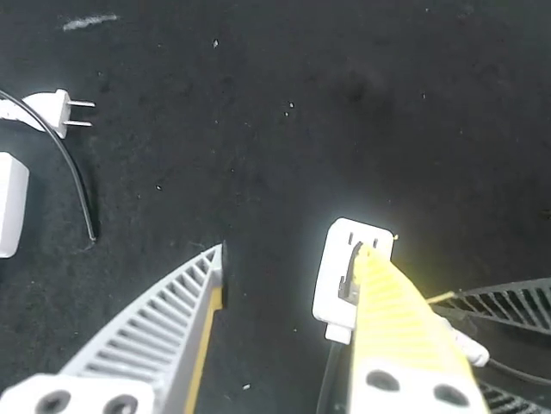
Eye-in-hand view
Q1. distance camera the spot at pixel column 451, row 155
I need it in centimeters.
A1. 22.7 centimeters.

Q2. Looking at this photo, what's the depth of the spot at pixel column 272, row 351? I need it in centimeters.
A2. 18.6 centimeters.

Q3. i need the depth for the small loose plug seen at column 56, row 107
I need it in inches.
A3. 8.2 inches.

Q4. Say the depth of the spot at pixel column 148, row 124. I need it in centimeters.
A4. 22.2 centimeters.

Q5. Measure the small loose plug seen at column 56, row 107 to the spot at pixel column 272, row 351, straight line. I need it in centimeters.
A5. 16.8 centimeters.

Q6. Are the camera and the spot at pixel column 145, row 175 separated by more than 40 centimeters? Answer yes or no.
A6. No.

